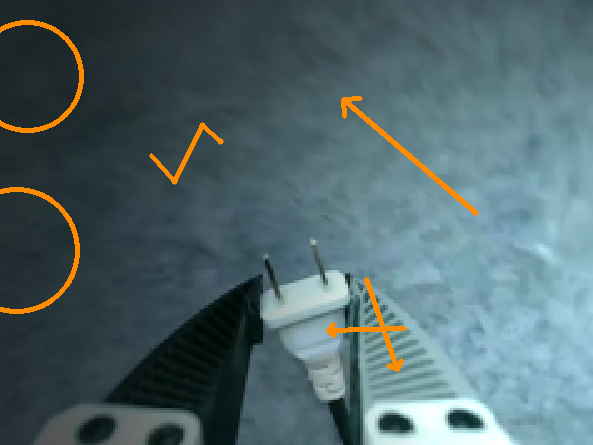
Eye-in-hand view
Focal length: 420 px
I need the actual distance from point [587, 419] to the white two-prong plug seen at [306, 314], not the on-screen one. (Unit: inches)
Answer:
The distance is about 3.9 in.
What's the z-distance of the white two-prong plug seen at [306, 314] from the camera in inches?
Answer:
It's about 4.5 in away.
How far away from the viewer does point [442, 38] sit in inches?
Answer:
Looks like 5.1 in.
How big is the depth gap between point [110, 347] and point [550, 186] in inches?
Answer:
Around 1.8 in, I think.
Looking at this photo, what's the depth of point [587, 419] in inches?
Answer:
Point [587, 419] sits about 5.2 in away.
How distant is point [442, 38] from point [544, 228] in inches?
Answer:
Straight line: 2.6 in.
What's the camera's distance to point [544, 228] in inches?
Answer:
Maybe 5.1 in.
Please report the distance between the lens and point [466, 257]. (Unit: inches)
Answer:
5.3 in, roughly.
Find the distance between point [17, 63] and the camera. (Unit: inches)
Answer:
Looks like 6.5 in.
